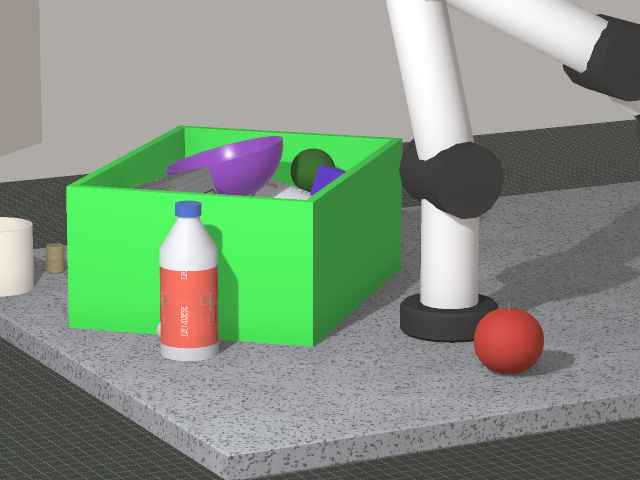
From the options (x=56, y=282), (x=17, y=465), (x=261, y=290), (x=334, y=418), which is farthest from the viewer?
(x=17, y=465)

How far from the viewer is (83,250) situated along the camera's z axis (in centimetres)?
322.3

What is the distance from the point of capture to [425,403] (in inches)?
115.98

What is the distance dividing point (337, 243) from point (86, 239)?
0.965 ft

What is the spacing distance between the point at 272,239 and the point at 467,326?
9.75 inches

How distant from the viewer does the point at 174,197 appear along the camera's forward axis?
317.6 centimetres

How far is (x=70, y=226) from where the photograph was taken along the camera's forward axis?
3.22m

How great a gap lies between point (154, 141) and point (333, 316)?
389mm

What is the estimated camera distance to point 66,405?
18.870ft

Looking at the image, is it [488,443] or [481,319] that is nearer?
[481,319]

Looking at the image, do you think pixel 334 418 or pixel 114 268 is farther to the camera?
pixel 114 268

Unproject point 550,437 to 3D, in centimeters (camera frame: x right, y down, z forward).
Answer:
(46.3, 39.7, 553.9)

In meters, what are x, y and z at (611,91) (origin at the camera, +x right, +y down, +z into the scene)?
(0.329, -0.168, 3.114)

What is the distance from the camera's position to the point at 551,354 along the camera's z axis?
3138 millimetres

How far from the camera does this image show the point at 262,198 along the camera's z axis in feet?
10.33

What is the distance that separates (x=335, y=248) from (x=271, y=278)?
10.7cm

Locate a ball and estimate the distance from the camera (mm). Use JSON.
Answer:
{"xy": [308, 167], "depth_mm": 3431}

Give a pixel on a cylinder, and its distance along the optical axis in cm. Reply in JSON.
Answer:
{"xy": [55, 258], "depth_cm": 350.3}

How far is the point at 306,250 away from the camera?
3144 mm
